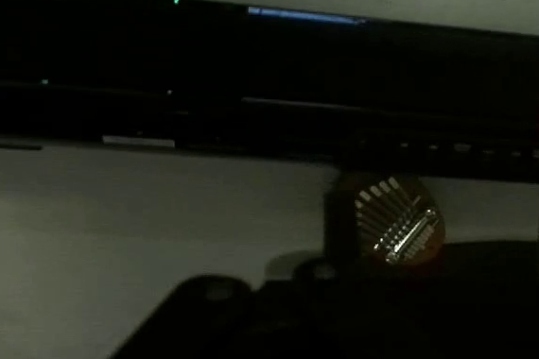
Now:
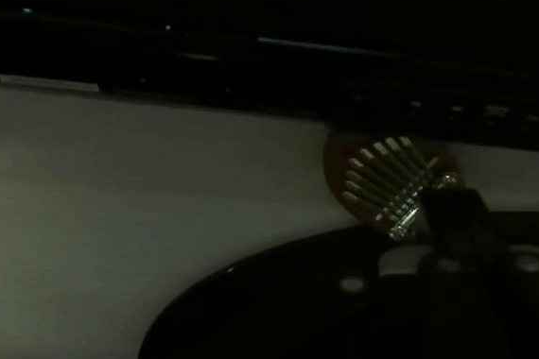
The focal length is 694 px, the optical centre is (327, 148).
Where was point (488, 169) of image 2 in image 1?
[456, 204]
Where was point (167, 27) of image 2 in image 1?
[227, 97]
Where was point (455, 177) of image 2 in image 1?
[434, 210]
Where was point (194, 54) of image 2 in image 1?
[245, 115]
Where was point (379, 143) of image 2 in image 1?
[374, 186]
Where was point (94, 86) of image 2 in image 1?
[170, 142]
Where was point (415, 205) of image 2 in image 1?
[405, 235]
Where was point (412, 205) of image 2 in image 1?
[402, 236]
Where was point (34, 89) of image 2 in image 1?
[125, 146]
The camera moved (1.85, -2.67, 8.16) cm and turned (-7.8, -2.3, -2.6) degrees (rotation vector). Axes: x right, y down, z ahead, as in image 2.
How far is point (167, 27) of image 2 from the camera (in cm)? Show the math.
Same point in image 1: (227, 97)
Lens distortion: small
Without the rotation = (227, 97) rotated by (7.8, 2.3, 2.6) degrees = (258, -3)
Shift in x = 258 - 167 = 91 px
Pixels from centre = 258 - 327 = -69 px
Depth = (focal length * move right - pixels from centre * move ahead) / shift = (694 * 1.85 - (-69) * 8.16) / 91 = (1283.9 - (-563.04)) / 91 = 1846.94 / 91 = 20.3 cm
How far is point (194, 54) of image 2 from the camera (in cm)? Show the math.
Same point in image 1: (245, 115)
Lens distortion: small
Without the rotation = (245, 115) rotated by (7.8, 2.3, 2.6) degrees = (276, 16)
Shift in x = 276 - 194 = 82 px
Pixels from centre = 276 - 327 = -51 px
Depth = (focal length * move right - pixels from centre * move ahead) / shift = (694 * 1.85 - (-51) * 8.16) / 82 = (1283.9 - (-416.16)) / 82 = 1700.06 / 82 = 20.7 cm
